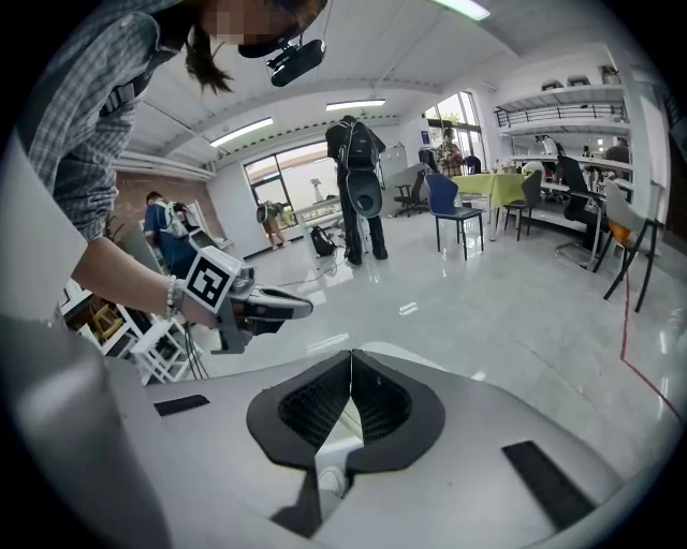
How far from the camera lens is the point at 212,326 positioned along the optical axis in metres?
0.193

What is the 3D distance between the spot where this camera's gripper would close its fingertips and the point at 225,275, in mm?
180

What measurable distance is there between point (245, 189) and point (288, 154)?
1.474 m

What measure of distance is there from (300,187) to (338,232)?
1.923 metres

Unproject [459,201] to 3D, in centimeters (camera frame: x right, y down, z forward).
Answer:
(137.3, -94.4, 172.2)

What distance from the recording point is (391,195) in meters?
3.800

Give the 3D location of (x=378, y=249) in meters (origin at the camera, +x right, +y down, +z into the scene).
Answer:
(0.303, -0.292, 1.774)

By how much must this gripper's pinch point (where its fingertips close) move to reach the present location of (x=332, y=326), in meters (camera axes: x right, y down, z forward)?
(-0.126, 0.305, 0.997)

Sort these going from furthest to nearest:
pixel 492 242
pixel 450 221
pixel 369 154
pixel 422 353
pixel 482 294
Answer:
pixel 450 221 > pixel 492 242 > pixel 369 154 > pixel 482 294 > pixel 422 353

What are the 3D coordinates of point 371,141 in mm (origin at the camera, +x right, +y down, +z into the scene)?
(187, -1219, 1214)

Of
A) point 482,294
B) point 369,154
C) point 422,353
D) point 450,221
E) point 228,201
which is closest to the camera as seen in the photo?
point 422,353

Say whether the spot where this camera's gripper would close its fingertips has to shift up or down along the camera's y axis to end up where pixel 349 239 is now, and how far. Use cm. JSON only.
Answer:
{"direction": "up", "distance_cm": 44.5}

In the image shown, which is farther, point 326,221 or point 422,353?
point 326,221

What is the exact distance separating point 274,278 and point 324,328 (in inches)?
58.33

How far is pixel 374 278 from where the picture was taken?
1.535 metres

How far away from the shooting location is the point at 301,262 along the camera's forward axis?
8.315 feet

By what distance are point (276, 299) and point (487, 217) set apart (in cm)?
328.8

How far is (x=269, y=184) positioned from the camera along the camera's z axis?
3.840 metres

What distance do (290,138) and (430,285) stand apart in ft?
15.124

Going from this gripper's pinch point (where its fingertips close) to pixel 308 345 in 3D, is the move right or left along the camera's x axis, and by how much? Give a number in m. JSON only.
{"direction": "left", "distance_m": 0.272}

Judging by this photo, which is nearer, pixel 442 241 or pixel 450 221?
pixel 442 241

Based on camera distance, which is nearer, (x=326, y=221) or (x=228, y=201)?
(x=326, y=221)

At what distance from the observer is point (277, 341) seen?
3.572 ft

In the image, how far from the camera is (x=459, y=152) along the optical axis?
2093 millimetres

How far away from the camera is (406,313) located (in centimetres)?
102.8

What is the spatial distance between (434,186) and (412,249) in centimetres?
75.7

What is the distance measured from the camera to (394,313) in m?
1.057
